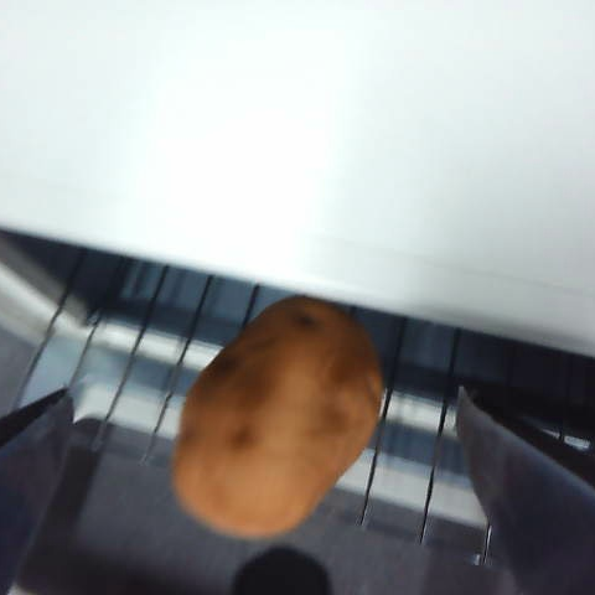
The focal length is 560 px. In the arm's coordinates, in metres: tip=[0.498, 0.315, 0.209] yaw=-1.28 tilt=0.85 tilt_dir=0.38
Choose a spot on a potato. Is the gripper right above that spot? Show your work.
Potato: pixel (280, 413)
Spot straight below the gripper: (287, 444)
Gap right in the picture: about -0.002 m
Gap up in the picture: about 0.009 m
Picture right, in the arm's axes = (cos(yaw), sin(yaw)) = (cos(-1.28), sin(-1.28)) = (0.287, -0.958)
Picture up, in the arm's axes = (-sin(yaw), cos(yaw)) = (0.958, 0.287)
Move = gap right * picture right + gap up * picture up = -0.002 * (0.287, -0.958) + 0.009 * (0.958, 0.287) = (0.008, 0.004) m
Target = tip + move = (0.498, 0.315) + (0.008, 0.004) = (0.506, 0.319) m
Length of the move = sqrt(0.008^2 + 0.004^2) = 0.009 m
Lined up (within 0.02 m)? 0.009 < 0.02, so yes
